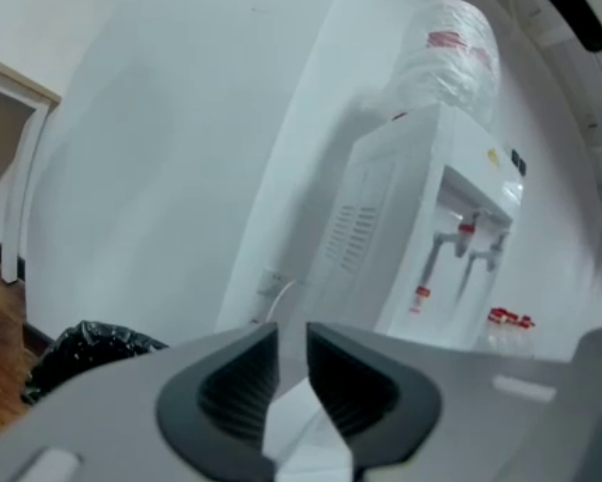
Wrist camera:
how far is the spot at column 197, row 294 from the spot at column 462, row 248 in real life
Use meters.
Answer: 0.445 m.
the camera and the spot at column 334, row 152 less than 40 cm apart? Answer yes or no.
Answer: No.
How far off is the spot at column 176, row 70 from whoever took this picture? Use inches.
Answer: 11.7 in.
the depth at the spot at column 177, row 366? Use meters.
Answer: 0.065 m.
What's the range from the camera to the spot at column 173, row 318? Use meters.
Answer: 0.365 m.
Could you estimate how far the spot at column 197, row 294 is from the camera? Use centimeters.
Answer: 37.3 cm.
